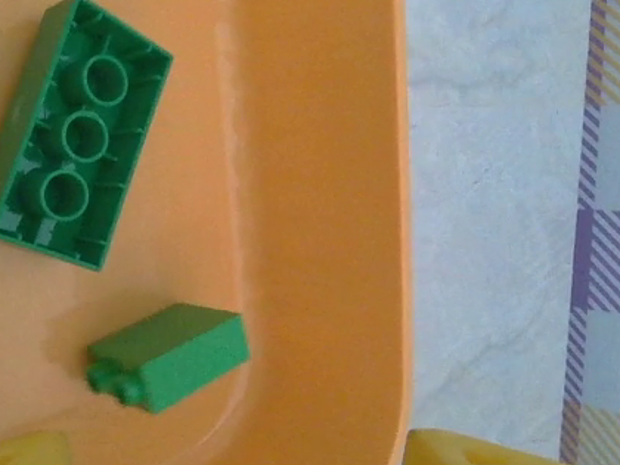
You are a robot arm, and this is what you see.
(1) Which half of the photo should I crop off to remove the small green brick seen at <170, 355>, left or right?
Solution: left
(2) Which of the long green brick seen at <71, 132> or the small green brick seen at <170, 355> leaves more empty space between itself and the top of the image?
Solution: the small green brick
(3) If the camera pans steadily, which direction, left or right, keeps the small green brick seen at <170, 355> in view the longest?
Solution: left
